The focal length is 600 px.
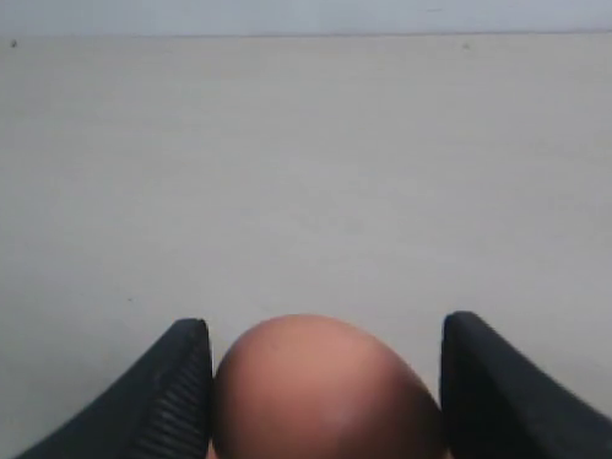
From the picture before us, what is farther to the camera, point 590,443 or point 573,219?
point 573,219

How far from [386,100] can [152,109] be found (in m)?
0.181

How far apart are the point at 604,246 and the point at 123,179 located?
294mm

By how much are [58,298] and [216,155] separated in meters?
0.128

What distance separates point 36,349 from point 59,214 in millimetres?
99

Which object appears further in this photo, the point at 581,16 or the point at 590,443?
the point at 581,16

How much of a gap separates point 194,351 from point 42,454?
33 millimetres

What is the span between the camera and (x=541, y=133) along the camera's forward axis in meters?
0.310

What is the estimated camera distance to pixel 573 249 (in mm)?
269

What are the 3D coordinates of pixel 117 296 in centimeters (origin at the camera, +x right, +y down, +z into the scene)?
(-10.8, 3.8, 35.2)

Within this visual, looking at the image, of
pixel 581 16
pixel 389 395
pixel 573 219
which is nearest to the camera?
pixel 389 395

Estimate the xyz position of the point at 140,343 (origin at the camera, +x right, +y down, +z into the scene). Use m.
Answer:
(-0.087, 0.059, 0.326)

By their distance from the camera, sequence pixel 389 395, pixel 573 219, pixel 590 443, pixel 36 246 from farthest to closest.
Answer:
pixel 36 246 > pixel 573 219 > pixel 389 395 > pixel 590 443

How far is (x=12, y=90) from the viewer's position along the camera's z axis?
0.530m

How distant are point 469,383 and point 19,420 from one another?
11.64 inches

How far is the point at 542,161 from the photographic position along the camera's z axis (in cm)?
30.1

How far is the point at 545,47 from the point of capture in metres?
0.343

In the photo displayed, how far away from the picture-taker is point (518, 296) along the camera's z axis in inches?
10.47

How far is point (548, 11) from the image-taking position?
338 millimetres

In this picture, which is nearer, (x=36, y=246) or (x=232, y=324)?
(x=232, y=324)

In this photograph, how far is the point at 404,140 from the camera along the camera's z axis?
0.341m

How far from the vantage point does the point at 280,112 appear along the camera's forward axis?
39.2cm

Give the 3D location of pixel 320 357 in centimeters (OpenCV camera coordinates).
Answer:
(0.3, 2.3, 11.2)
